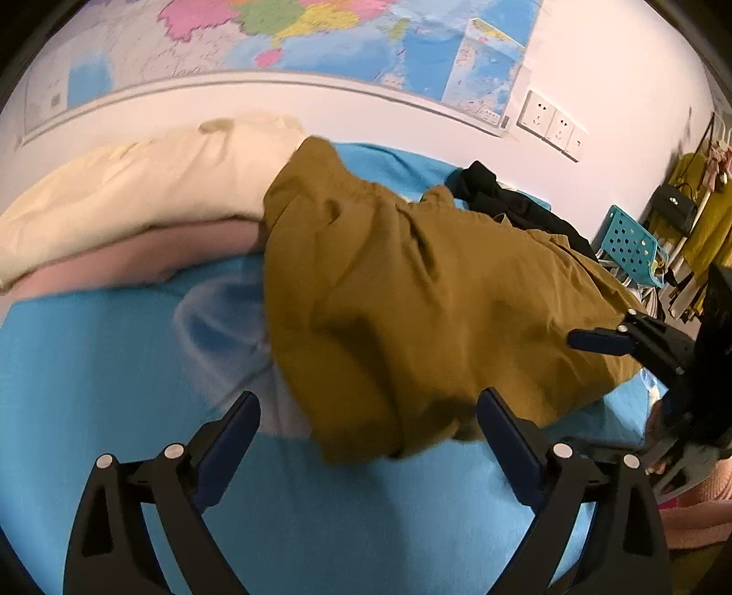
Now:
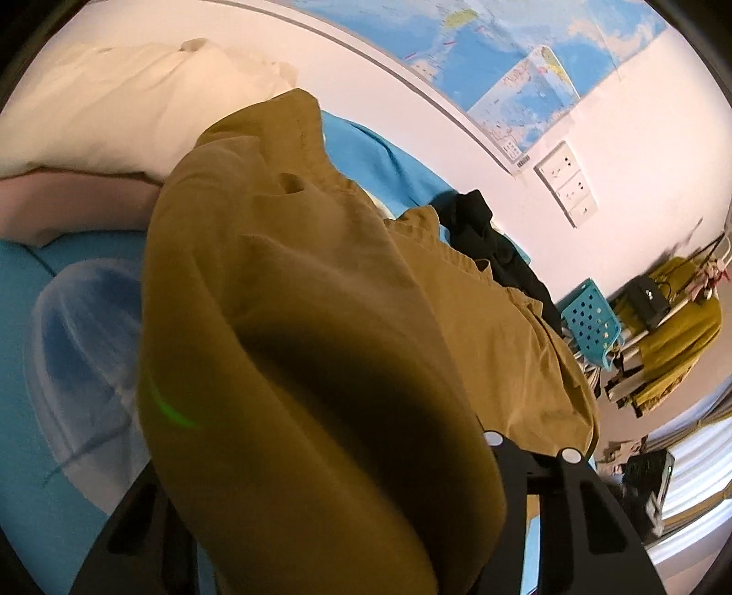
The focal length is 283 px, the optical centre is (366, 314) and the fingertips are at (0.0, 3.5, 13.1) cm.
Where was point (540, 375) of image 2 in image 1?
[574, 289]
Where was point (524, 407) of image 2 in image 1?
[562, 312]
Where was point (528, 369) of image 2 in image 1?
[559, 284]
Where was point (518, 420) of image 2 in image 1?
[558, 321]
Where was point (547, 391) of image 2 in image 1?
[584, 300]
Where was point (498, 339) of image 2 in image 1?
[522, 265]
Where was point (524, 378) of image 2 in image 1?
[556, 291]
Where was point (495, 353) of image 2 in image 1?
[523, 276]
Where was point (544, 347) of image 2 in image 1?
[570, 266]
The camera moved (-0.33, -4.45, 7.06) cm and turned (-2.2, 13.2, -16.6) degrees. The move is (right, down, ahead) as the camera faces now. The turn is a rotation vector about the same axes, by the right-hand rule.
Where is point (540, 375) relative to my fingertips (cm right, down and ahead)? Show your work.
Match in image 1: (574, 289)
Lens distortion: too large to triangulate
Depth by eye ≈ 24.8 cm
Right of the camera ≈ 18.1 cm
Down from the camera ≈ 6.3 cm
Offset = (right, down, depth) - fingertips = (18.1, 6.3, 24.8) - (0.0, 3.5, 13.1) = (18.1, 2.8, 11.7) cm
Between the fingers? no
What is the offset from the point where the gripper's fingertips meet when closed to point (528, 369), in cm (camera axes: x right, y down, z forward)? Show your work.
Match in image 1: (559, 284)
Lens distortion: too large to triangulate
Depth by eye ≈ 23.2 cm
Right of the camera ≈ 15.3 cm
Down from the camera ≈ 5.1 cm
Offset = (right, down, depth) - fingertips = (15.3, 5.1, 23.2) - (0.0, 3.5, 13.1) = (15.3, 1.6, 10.1) cm
Between the fingers? no
